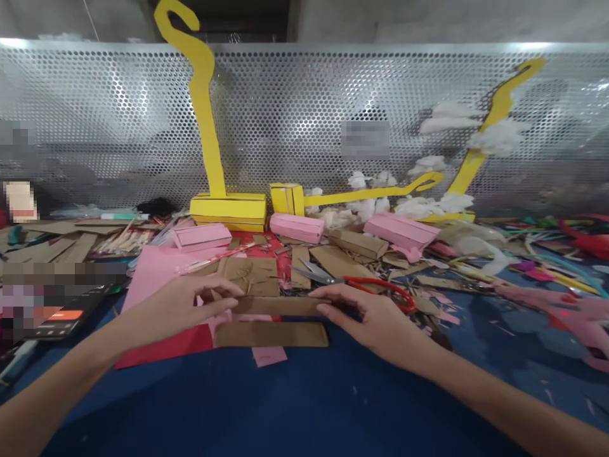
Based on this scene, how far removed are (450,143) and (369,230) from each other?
1.105 feet

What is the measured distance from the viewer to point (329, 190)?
0.582m

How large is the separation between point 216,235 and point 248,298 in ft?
0.702

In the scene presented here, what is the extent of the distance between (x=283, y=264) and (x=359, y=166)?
391mm

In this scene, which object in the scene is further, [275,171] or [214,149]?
[275,171]

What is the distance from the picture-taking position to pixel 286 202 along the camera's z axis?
19.47 inches

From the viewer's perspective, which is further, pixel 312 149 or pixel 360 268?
pixel 312 149

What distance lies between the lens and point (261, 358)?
24.0 centimetres

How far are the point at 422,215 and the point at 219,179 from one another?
505 mm

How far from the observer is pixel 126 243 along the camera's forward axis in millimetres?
365

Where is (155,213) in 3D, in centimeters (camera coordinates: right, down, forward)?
(-42.5, -5.9, 49.8)

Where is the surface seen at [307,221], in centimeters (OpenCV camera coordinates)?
(0.4, -2.0, 45.1)

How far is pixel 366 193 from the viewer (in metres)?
0.562

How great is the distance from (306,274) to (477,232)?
38.6cm

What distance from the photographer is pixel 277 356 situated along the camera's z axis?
24.7 centimetres

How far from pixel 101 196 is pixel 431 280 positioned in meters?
1.015

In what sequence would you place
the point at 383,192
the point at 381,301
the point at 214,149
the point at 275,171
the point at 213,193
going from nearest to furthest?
the point at 381,301 < the point at 214,149 < the point at 213,193 < the point at 275,171 < the point at 383,192

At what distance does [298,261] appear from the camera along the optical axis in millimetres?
419

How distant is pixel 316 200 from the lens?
539 millimetres

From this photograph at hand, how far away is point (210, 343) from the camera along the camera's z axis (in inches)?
9.54

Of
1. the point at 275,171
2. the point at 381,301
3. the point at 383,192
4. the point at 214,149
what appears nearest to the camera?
the point at 381,301

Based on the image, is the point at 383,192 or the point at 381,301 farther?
the point at 383,192

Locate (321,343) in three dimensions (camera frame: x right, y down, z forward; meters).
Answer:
(0.020, 0.198, 0.273)
